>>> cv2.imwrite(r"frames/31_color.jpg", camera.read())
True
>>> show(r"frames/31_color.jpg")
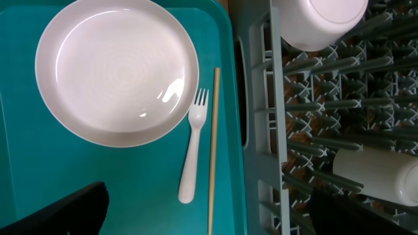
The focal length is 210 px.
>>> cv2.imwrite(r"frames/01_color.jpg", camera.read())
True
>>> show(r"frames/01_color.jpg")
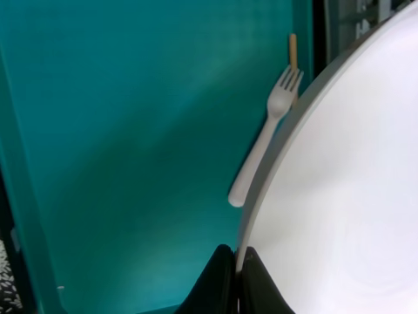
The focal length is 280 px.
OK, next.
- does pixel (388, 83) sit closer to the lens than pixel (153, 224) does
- yes
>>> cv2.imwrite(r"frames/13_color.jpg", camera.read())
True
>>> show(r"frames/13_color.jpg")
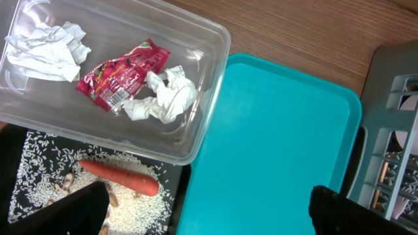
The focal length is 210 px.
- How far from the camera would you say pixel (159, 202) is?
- about 36.6 cm
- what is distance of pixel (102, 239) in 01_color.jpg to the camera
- about 30.5 cm
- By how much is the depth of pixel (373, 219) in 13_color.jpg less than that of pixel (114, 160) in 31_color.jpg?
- 21.3 cm
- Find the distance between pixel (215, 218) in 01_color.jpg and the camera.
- about 31.7 cm
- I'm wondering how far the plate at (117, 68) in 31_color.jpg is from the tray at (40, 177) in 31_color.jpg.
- about 16.4 cm
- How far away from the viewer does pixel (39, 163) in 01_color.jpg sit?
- about 28.3 cm
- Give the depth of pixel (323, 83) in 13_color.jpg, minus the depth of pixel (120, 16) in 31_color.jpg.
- 13.1 cm
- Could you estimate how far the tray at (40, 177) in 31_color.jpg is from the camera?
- about 25.7 cm
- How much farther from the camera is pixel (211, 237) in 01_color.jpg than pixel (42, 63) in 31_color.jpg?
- 8.2 cm
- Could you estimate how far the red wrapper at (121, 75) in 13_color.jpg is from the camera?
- about 32.4 cm
